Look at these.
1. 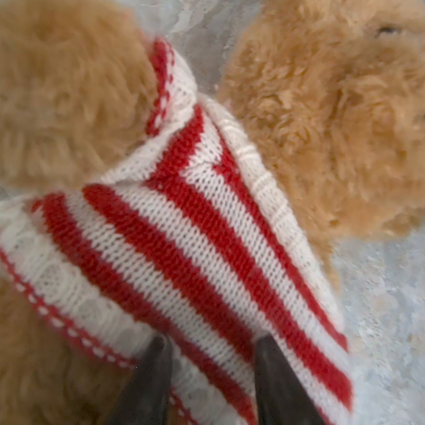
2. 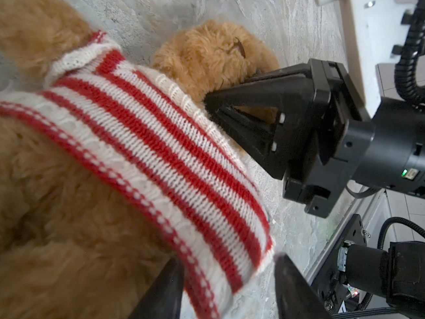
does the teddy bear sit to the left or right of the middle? left
